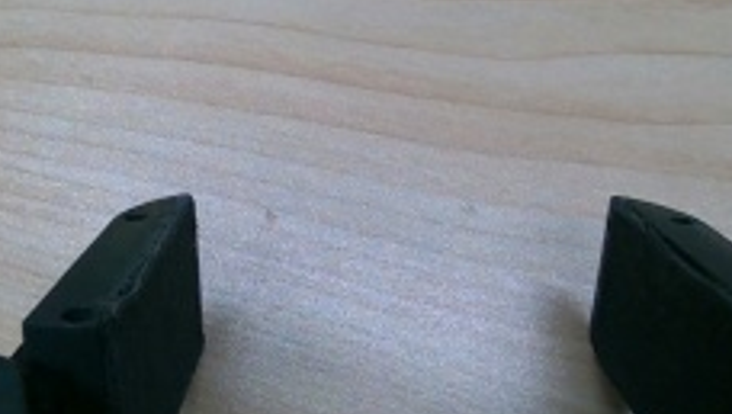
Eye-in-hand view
Input: How far into the scene is point (11, 162), counting from the camera? Use centimeters.
Output: Approximately 12.0 cm.
Input: Depth to point (287, 354), please. Use centimeters.
Output: Approximately 10.4 cm.
Input: Estimate how far point (207, 8) lies from point (300, 409) in the physical scene. Use centimeters.
Output: Approximately 8.3 cm.
Input: So how much further back is point (207, 8) than point (300, 409), then? Use centimeters.
Output: Approximately 4.0 cm.
Input: Tell me how far it is between point (11, 162) and point (460, 277). Use centimeters.
Output: Approximately 8.0 cm.
